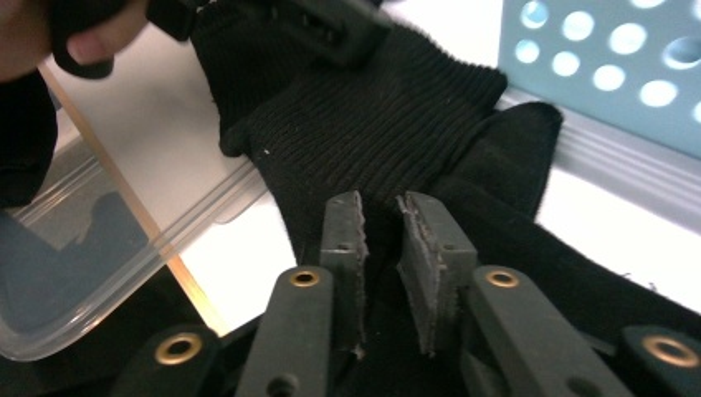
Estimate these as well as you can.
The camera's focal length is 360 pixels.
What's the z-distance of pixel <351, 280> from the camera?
72 mm.
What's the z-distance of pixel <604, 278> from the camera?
88 mm.
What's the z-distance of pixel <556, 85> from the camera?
140 mm.
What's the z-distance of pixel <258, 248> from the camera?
143 mm.
